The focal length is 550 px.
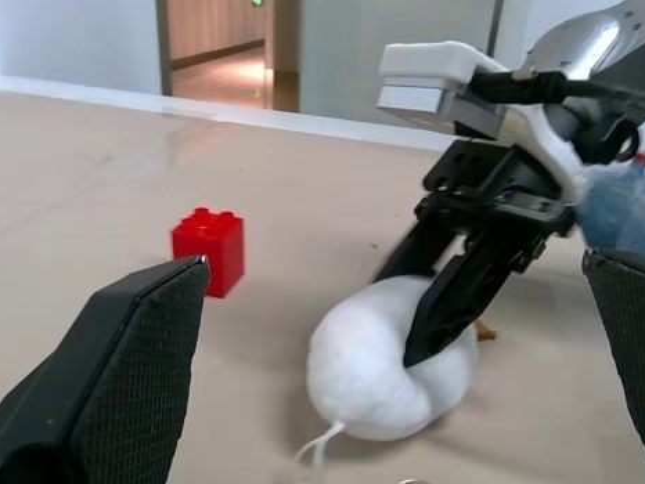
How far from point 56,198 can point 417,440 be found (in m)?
0.342

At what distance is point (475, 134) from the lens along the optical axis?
0.739 feet

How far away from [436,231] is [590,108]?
8.9cm

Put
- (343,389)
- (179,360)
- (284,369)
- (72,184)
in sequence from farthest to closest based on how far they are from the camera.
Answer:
(72,184)
(284,369)
(343,389)
(179,360)

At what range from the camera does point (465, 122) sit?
8.36 inches

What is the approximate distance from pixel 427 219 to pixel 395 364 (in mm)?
82

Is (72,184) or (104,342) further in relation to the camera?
(72,184)

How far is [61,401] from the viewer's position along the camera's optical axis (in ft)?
0.199

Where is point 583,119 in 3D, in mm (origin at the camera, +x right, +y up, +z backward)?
(118, 56, -240)

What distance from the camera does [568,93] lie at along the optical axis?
198 millimetres

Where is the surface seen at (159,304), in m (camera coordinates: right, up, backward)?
(-0.024, -0.009, -0.080)

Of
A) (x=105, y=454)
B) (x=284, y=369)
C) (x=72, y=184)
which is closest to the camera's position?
(x=105, y=454)

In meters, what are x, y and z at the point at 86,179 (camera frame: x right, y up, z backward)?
(-0.199, 0.054, -0.470)

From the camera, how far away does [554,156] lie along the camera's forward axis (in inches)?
8.80

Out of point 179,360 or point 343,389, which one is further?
point 343,389

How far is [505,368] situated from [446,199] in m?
0.091

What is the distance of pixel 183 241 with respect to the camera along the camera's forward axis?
0.962 ft

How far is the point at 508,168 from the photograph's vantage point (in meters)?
0.226

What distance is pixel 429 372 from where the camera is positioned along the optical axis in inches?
8.49

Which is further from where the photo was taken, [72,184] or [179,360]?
[72,184]

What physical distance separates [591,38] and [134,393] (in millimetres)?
264

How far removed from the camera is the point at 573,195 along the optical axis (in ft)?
0.751
